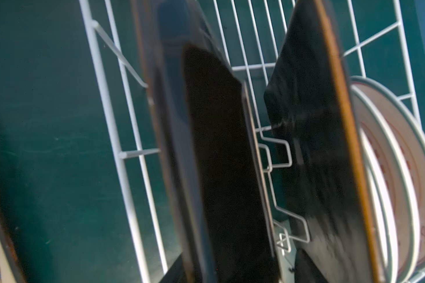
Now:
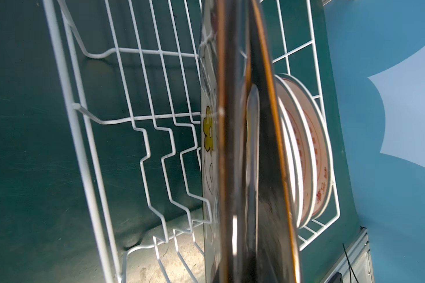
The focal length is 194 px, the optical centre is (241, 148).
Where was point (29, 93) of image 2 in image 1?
[101, 128]
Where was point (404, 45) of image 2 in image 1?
out of view
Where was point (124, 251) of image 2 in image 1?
hidden
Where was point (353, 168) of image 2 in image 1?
out of view
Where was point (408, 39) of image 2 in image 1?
out of view
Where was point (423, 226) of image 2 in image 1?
out of view
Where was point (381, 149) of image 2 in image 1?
out of view
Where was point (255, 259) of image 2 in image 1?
on the gripper
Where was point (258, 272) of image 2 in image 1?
on the gripper
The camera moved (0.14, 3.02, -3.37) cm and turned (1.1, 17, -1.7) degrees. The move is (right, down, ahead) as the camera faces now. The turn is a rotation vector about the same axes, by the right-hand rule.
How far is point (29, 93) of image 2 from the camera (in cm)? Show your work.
Match in image 1: (101, 128)
Lens distortion: small
Without the rotation = (101, 128) rotated by (-1.1, -17, 1.7) degrees = (-13, 119)
Disparity in x = -13 - 29 = -42 px
Pixels from centre = -13 - 241 = -254 px
Depth = (focal length * move right - pixels from centre * move ahead) / disparity = (194 * 0.14 - (-254) * (-3.37)) / (-42) = (27.16 - 855.98) / (-42) = -828.82 / (-42) = 19.7 cm
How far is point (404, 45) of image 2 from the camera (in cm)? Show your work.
Match in image 1: out of view, so can't triangulate
Estimated depth: about 49.2 cm
